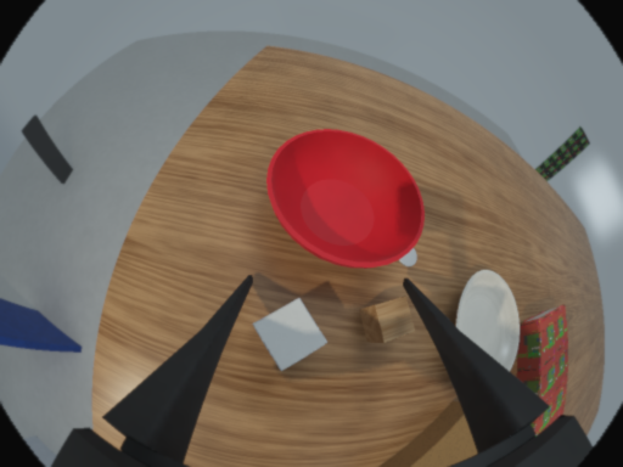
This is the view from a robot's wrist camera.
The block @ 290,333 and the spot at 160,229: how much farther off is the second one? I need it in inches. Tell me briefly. 1.4 inches, approximately.
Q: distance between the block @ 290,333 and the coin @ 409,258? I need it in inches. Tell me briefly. They're about 4.6 inches apart.
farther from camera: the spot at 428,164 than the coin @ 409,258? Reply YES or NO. YES
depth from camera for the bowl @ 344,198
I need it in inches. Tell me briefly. Approximately 7.1 inches.
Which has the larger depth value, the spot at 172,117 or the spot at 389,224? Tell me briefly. The spot at 172,117 lies farther out.
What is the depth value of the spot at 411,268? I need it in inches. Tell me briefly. The spot at 411,268 sits about 6.7 inches away.
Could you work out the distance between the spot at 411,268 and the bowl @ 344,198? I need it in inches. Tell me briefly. Straight line: 3.2 inches.
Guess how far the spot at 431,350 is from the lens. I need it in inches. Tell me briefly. Roughly 5.6 inches.
